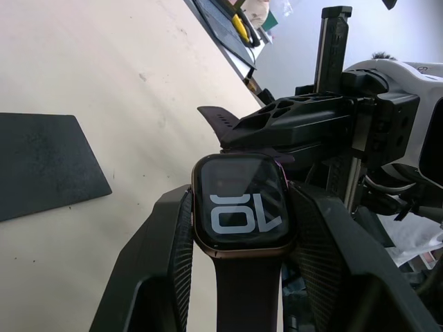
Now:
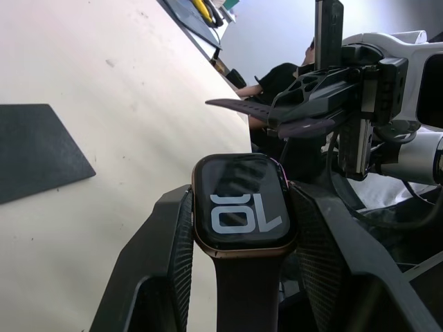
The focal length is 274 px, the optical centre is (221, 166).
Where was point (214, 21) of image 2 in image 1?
[251, 41]
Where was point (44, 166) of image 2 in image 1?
[59, 181]
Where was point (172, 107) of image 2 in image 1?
[199, 125]
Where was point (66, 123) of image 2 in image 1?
[88, 136]
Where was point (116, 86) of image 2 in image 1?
[146, 101]
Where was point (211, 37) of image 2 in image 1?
[247, 56]
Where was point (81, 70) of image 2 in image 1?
[112, 83]
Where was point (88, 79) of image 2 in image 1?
[119, 92]
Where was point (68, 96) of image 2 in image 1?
[95, 108]
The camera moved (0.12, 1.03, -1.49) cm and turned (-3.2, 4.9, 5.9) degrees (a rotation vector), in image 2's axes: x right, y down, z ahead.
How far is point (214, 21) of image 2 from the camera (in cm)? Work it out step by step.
Same point in image 1: (251, 41)
Lens distortion: small
Corrected for the turn = (251, 41) rotated by (3.2, -4.9, -5.9) degrees = (214, 21)
Shift in x = 214 - 214 = 0 px, too small to triangulate
Depth ~ 86.1 cm
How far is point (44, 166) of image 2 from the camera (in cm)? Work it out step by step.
Same point in image 1: (59, 181)
Lens distortion: small
Corrected for the turn = (59, 181) rotated by (3.2, -4.9, -5.9) degrees = (28, 185)
Shift in y = 185 - 166 = 19 px
Pixels from centre = 185 - 166 = 19 px
Depth = (focal length * move down - pixels from centre * move ahead) / shift = (274 * 1.03 - 19 * (-1.49)) / 19 = (282.22 - (-28.31)) / 19 = 310.53 / 19 = 16.3 cm
